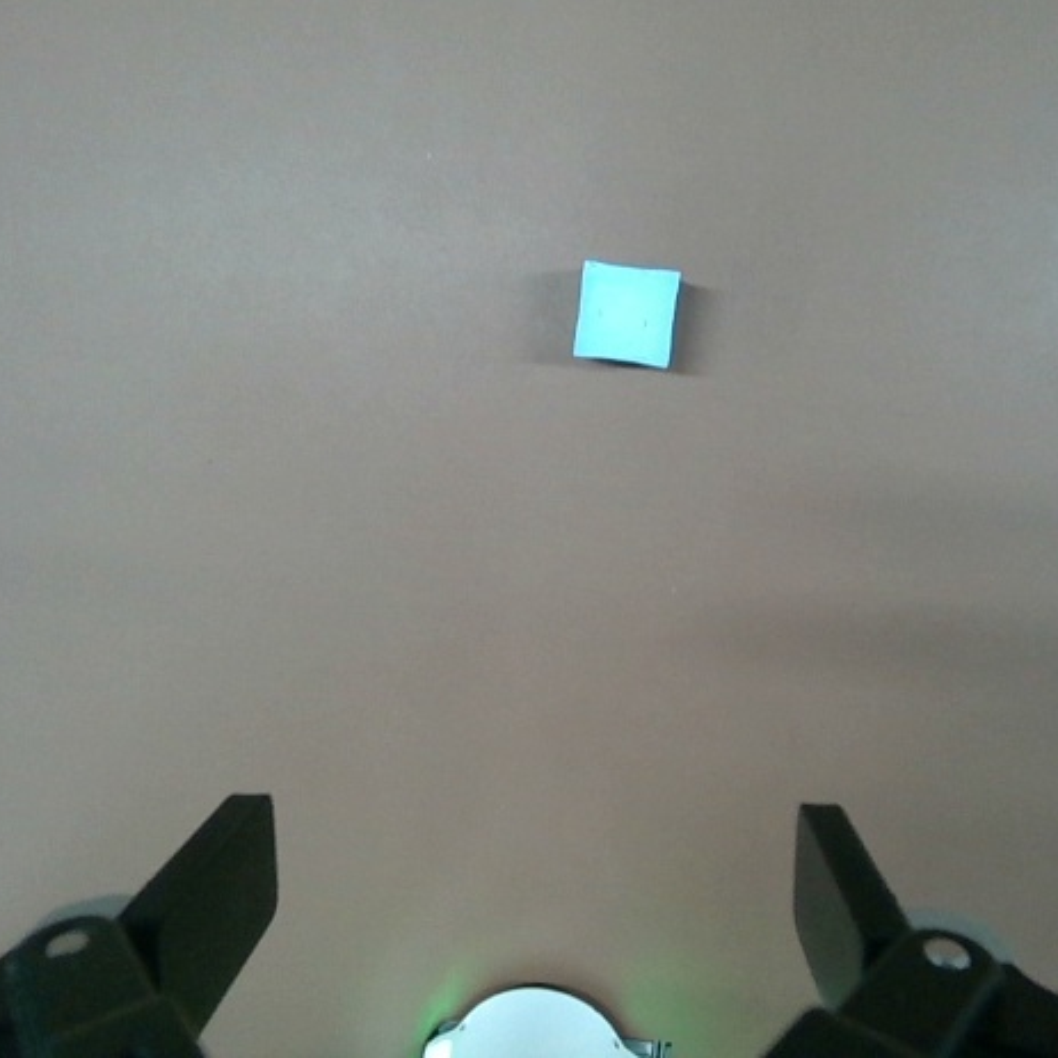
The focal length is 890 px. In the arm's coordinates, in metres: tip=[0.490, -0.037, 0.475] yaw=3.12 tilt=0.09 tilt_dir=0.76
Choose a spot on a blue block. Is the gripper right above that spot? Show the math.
Blue block: pixel (627, 302)
Spot straight below the gripper: (622, 503)
Error right in the image ≈ 0.006 m
Error up in the image ≈ 0.135 m
Image right, in the arm's axes = (cos(yaw), sin(yaw)) = (cos(3.12), sin(3.12)) = (-1.000, 0.022)
Image up, in the arm's axes = (-sin(yaw), cos(yaw)) = (-0.022, -1.000)
Move = error right · image right + error up · image up = 0.006 · (-1.000, 0.022) + 0.135 · (-0.022, -1.000) = (-0.009, -0.135) m
Target = tip + move = (0.490, -0.037) + (-0.009, -0.135) = (0.481, -0.172) m
Length of the move = √((-0.009)² + (-0.135)²) = 0.135 m
Lined up (within 0.02 m)? 0.135 ≥ 0.02, so no
